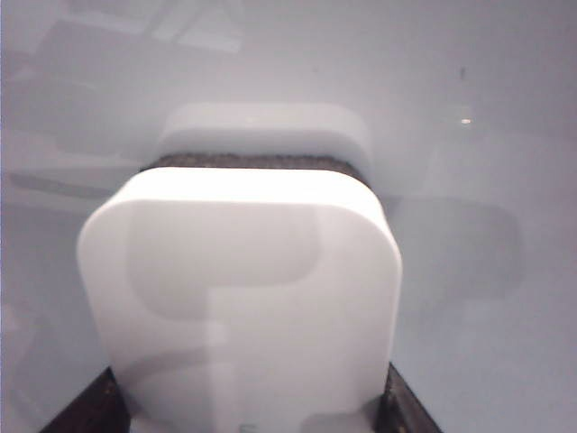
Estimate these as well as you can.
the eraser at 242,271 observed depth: 0.073 metres.
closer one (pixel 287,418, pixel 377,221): Pixel 377,221.
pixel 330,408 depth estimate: 0.089 metres.
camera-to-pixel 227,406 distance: 0.089 metres.
